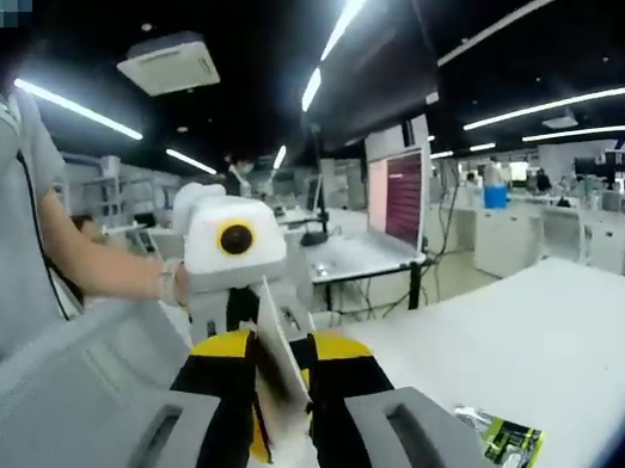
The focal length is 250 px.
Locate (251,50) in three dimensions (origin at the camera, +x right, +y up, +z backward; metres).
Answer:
(-0.616, 2.015, -2.188)

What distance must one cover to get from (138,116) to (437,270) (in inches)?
199.00

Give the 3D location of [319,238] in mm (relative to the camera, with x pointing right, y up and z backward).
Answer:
(22, -13, -783)

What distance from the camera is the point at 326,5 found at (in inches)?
61.35

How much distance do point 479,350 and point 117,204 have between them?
17.928 feet

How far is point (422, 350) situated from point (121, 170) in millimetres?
5676

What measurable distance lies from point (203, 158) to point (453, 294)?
15.343 ft

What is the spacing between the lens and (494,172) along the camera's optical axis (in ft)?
10.528

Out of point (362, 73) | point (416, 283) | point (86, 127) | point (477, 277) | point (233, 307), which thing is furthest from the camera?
point (86, 127)

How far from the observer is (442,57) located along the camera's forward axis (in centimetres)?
237.4

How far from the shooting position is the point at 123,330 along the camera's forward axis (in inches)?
8.72

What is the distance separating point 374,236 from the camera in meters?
0.770

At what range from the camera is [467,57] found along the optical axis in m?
2.329

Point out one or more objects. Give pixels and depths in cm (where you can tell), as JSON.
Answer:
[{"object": "lit monitor", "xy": [402, 190], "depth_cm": 58.9}, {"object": "sachet", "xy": [510, 444]}]

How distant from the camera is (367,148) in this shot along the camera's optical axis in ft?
16.540

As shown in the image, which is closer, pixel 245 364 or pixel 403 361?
pixel 245 364

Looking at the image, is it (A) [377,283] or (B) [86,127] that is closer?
(A) [377,283]

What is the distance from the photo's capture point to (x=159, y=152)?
172.04 inches
